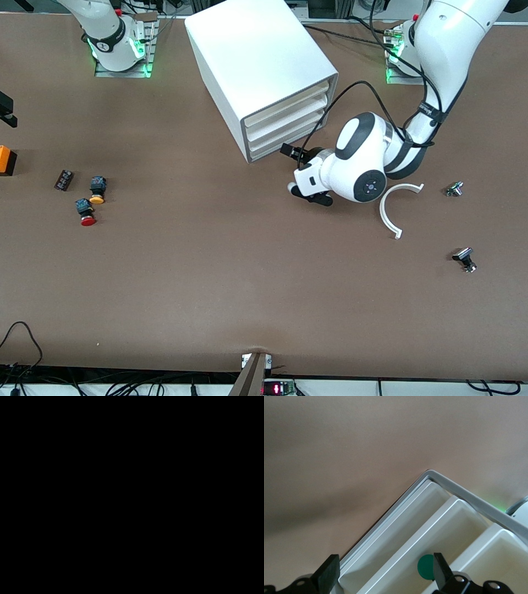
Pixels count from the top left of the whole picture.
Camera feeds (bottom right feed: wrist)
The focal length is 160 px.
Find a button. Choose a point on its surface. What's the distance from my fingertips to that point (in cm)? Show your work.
Where the fingertips would meet: pixel (387, 557), depth ≈ 16.4 cm
Button: pixel (425, 567), depth ≈ 25.8 cm
Ahead = object depth − fingertip depth = 25.8 − 16.4 = 9.4 cm
Right of the fingertips ≈ 5.6 cm
Down from the fingertips ≈ 5.3 cm
Straight-line distance = √(ahead² + right² + down²) = √(9.4² + 5.6² + 5.3²) = 12.2 cm
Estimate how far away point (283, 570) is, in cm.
26.2
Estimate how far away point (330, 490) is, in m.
0.226
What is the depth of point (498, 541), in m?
0.190
